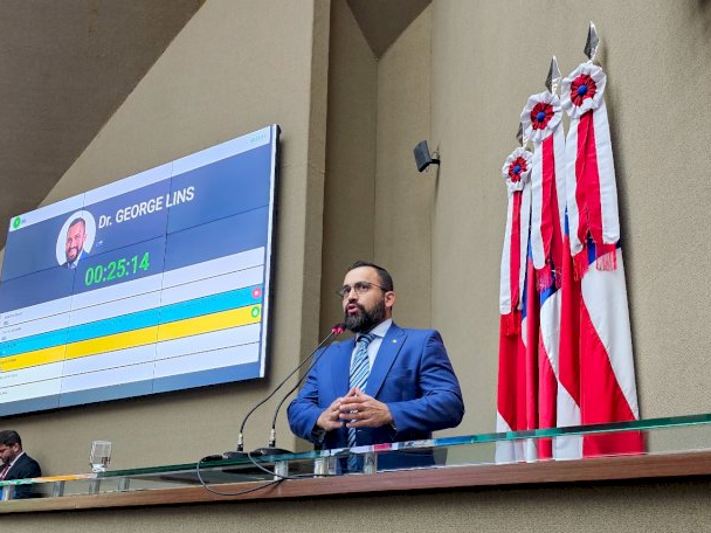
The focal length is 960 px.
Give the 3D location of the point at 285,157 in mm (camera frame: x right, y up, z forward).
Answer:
(-362, 569, 4967)

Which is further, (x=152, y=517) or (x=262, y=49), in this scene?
(x=262, y=49)

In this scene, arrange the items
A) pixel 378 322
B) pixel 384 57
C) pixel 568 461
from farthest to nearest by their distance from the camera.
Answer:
pixel 384 57 → pixel 378 322 → pixel 568 461

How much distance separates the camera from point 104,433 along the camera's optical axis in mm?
5355

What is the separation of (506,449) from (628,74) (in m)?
1.63

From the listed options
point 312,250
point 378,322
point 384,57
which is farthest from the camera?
point 384,57

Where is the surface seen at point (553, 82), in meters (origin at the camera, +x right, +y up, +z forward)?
(0.66, 0.61, 3.17)

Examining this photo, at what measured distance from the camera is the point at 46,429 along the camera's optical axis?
578cm

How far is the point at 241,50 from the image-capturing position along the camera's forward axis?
5544 millimetres

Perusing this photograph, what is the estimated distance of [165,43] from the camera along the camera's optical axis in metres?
6.18

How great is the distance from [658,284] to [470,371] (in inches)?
71.5

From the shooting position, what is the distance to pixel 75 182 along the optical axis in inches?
255

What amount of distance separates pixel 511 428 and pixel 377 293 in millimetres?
762

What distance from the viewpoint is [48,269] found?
6003mm

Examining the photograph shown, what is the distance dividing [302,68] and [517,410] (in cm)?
254

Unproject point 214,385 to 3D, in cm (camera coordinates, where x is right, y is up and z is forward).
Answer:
(-71, -60, 481)

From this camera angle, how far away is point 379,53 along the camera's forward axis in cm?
565

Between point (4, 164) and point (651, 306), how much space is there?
18.1 feet

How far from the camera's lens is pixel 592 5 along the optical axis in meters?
3.05

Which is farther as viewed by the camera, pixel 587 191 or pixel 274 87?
pixel 274 87

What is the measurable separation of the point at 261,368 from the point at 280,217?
797mm

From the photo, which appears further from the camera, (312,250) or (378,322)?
(312,250)

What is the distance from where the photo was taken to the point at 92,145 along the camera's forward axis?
6393 millimetres
